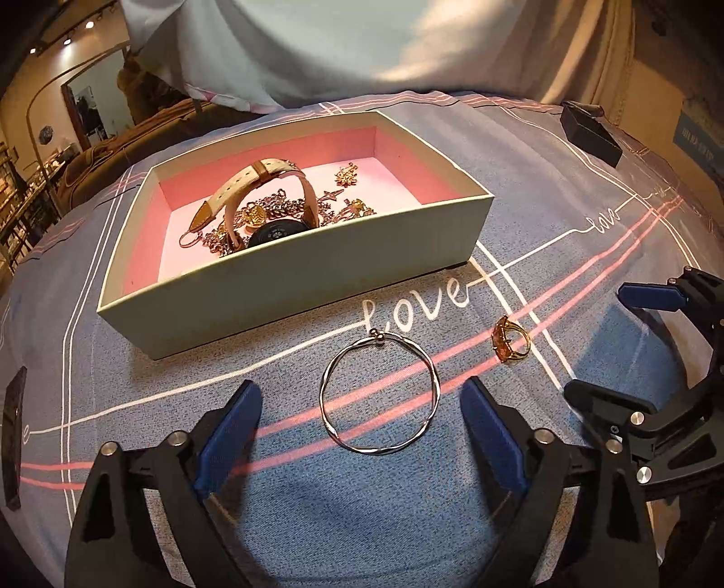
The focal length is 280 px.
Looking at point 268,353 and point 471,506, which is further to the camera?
point 268,353

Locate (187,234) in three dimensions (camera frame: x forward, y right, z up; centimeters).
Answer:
(17.7, -13.3, 5.3)

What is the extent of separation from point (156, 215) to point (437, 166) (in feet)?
0.678

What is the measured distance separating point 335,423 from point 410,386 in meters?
0.036

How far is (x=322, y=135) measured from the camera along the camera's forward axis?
203 mm

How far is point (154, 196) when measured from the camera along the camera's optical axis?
0.519 feet

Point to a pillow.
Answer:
[340,45]

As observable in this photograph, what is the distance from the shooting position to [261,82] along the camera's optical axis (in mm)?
364

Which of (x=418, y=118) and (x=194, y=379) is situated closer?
(x=194, y=379)

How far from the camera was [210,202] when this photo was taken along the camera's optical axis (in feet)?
0.389

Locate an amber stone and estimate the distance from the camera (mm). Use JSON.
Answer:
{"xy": [502, 341], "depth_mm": 133}

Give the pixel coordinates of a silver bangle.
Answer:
(378, 392)

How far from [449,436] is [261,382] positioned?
3.40 inches

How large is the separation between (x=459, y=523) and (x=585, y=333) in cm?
13.2

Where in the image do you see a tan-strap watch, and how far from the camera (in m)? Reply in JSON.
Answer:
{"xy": [265, 177], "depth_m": 0.118}

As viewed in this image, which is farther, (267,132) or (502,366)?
(267,132)

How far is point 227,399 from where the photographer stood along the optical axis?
11.2cm

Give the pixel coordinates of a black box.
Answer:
(588, 131)

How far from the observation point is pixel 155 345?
11.2cm

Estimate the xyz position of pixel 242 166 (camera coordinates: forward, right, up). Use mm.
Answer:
(198, -101, 116)

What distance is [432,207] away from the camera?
0.379 ft

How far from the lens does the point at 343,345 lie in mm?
129
